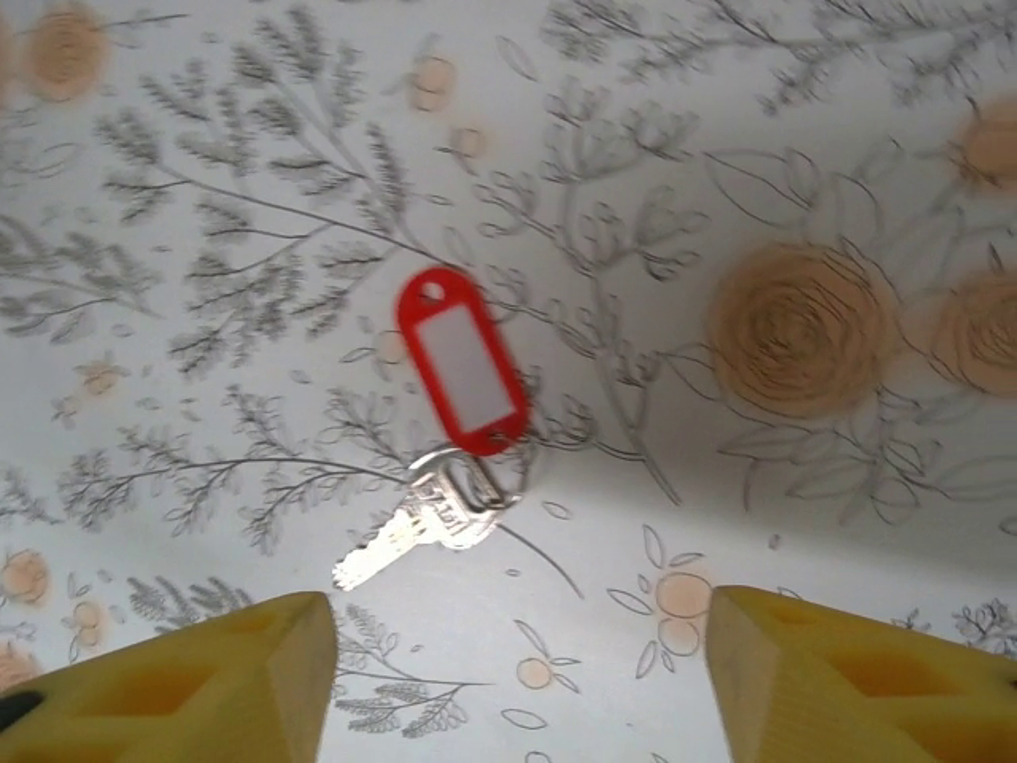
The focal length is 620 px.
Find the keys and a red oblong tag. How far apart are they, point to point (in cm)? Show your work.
Keys: pixel (429, 522), depth ≈ 16.0 cm
Red oblong tag: pixel (461, 353), depth ≈ 15.5 cm
Offset in the image plane ≈ 4.4 cm
Depth offset = 16.0 − 15.5 = 0.5 cm
Total distance = √(offset in the image plane² + depth offset²) = √(4.4² + 0.5²) = 4.4 cm
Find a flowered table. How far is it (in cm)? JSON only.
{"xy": [795, 127], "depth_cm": 13.6}
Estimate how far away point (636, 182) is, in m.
0.14
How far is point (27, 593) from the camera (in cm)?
19.4
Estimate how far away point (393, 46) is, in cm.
15.9
